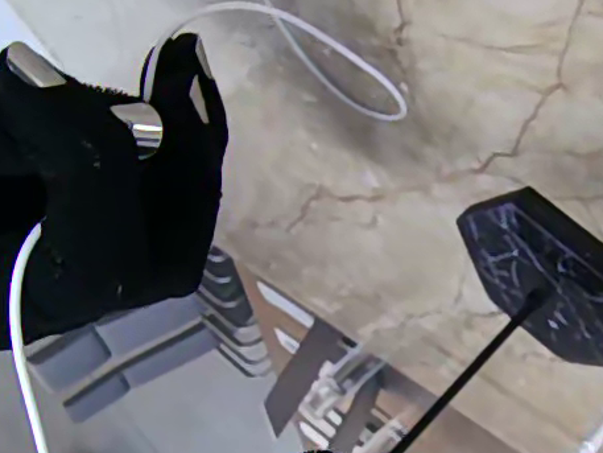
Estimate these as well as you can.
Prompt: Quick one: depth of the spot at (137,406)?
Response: Approx. 88.4 centimeters.

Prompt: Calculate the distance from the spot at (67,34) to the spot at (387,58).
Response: Approx. 49.6 centimeters.

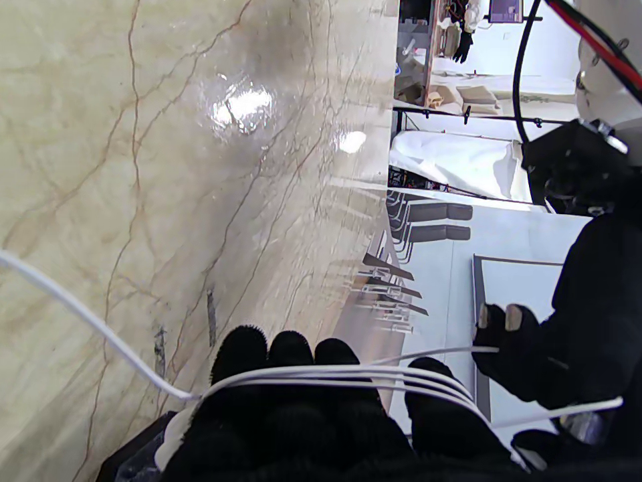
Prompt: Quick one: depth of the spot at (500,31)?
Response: Approx. 352.2 centimeters.

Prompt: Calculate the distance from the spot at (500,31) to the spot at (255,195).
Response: Approx. 426.1 centimeters.

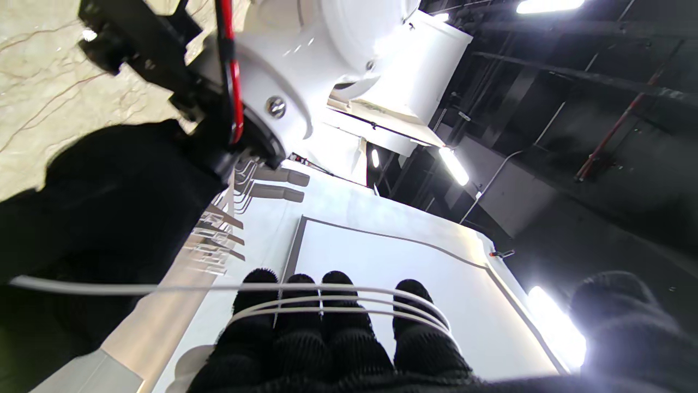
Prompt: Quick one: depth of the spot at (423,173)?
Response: Approx. 506.3 centimeters.

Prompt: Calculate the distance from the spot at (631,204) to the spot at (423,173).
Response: Approx. 283.6 centimeters.

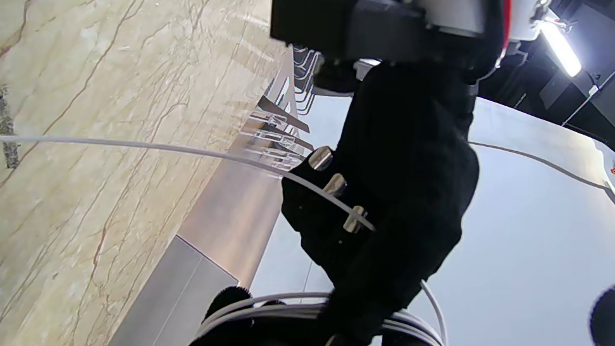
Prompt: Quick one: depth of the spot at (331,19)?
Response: Approx. 10.1 centimeters.

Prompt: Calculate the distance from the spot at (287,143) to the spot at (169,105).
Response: Approx. 50.0 centimeters.

